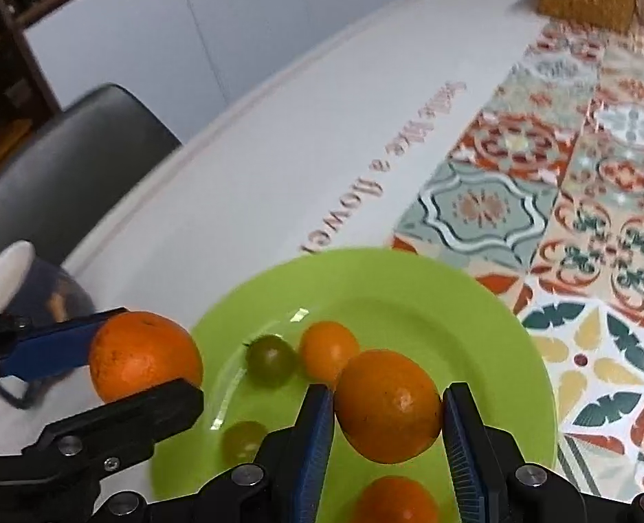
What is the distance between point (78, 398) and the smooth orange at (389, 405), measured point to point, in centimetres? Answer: About 27.7 centimetres
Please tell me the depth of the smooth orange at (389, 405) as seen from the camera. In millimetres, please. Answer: About 104 millimetres
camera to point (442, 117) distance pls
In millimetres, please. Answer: About 382 millimetres
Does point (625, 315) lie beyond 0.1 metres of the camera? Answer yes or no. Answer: Yes
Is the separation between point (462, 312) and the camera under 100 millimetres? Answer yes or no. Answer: No
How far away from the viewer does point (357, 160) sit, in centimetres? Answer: About 36.6 centimetres
